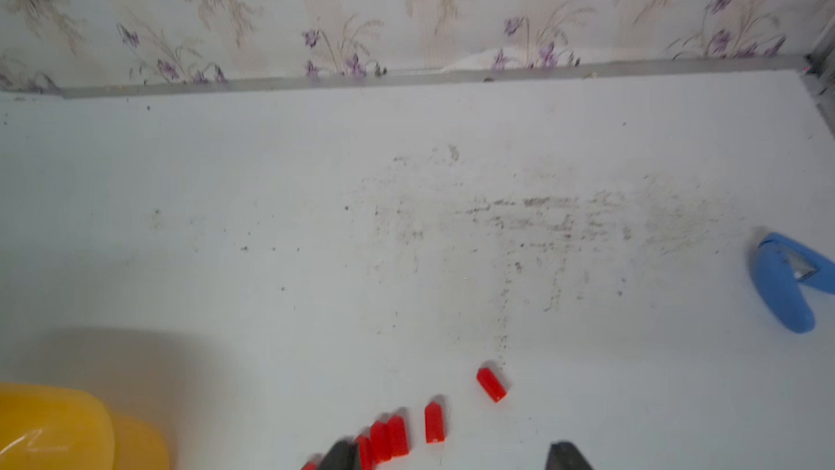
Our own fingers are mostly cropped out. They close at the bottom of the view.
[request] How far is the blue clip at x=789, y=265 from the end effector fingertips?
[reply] 31.6 centimeters.
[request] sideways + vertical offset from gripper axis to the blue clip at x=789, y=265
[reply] Right by 25.1 centimeters; down by 5.2 centimeters.
